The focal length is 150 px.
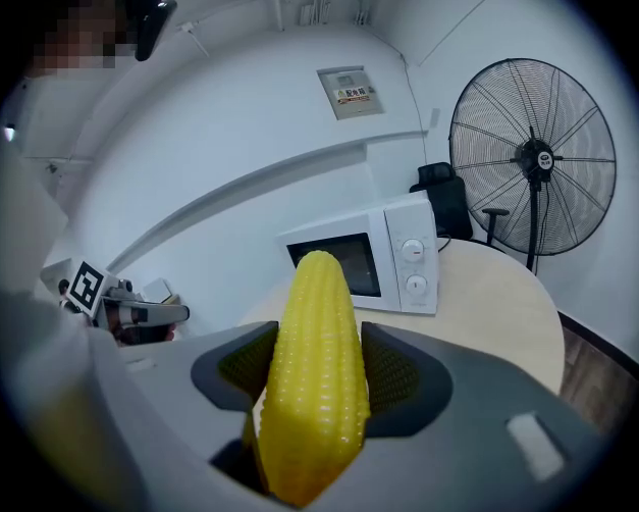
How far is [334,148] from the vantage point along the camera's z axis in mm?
1098

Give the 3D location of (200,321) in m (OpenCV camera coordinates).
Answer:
(-1.495, 0.839, 1.583)

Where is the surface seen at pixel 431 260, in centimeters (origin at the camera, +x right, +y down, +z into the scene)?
(20.5, 1.0, 24.4)

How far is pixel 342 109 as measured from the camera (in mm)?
952

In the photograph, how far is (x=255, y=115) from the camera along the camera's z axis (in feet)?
2.991

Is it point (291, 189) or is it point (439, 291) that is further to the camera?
point (291, 189)

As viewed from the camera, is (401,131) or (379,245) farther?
(401,131)

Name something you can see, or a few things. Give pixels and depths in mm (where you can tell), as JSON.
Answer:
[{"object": "white microwave", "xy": [363, 258], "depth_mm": 339}, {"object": "yellow corn cob", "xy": [313, 371], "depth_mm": 61}, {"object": "black standing fan", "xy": [530, 162]}]

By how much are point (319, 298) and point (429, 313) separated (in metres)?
0.338

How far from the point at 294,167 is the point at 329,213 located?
0.509 m

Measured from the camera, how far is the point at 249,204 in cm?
126.2

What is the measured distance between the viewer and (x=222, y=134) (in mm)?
929

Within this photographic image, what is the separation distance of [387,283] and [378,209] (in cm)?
16.0

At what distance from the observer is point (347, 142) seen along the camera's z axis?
1033 millimetres

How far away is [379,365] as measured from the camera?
0.215 ft

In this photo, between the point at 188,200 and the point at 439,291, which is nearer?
the point at 439,291

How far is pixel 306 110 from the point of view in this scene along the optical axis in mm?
932

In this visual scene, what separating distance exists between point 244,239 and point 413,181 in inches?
64.77
